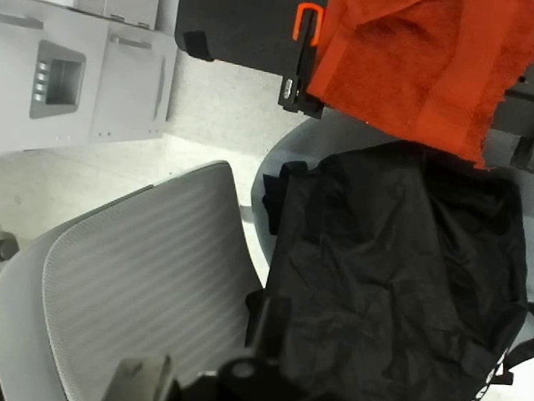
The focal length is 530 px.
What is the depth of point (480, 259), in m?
0.680
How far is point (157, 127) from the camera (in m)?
1.359
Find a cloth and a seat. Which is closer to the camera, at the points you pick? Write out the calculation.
Cloth: pixel (420, 59), depth ≈ 53.3 cm
Seat: pixel (130, 283), depth ≈ 61.8 cm
Compare the depths: 53.3 < 61.8
Answer: cloth
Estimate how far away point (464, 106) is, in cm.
52.3
